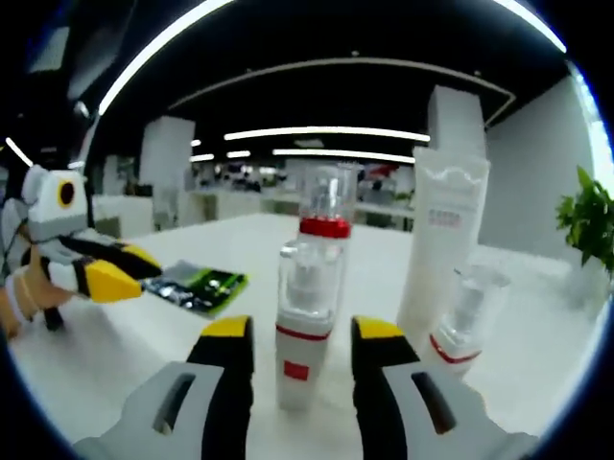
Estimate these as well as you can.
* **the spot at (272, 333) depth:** 195 millimeters
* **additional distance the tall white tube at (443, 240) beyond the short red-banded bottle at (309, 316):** 22 millimeters
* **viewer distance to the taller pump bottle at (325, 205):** 133 millimeters
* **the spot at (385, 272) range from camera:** 381 millimeters
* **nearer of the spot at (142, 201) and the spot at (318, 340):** the spot at (318, 340)
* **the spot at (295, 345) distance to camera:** 88 millimeters
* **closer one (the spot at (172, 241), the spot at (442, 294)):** the spot at (442, 294)
